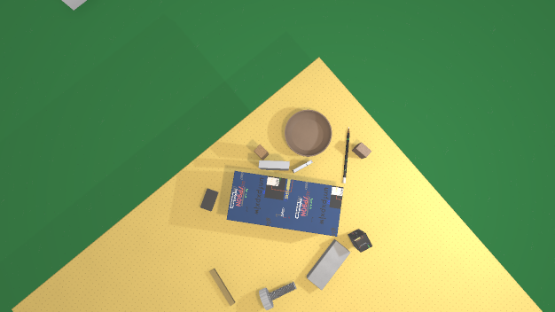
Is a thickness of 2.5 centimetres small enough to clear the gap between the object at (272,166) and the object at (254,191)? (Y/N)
N
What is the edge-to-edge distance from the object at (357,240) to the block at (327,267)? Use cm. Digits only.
1.6
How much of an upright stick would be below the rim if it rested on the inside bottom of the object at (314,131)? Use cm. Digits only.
2.9
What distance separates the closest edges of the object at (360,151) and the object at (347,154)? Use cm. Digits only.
0.9
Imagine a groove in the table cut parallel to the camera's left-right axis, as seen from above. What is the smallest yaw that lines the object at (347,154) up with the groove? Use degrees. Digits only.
84
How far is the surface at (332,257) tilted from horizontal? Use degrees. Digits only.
0
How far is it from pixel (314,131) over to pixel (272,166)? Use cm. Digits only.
17.1
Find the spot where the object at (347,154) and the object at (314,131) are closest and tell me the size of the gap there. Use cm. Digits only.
4.8
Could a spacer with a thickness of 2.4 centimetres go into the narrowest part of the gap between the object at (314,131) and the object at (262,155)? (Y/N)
Y
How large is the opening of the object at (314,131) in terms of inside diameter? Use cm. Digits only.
11.2
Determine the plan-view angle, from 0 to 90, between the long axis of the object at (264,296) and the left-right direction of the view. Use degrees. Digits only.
25
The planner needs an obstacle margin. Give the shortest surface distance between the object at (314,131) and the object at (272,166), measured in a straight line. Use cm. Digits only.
3.0
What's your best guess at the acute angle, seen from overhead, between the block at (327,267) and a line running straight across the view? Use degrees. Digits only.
51
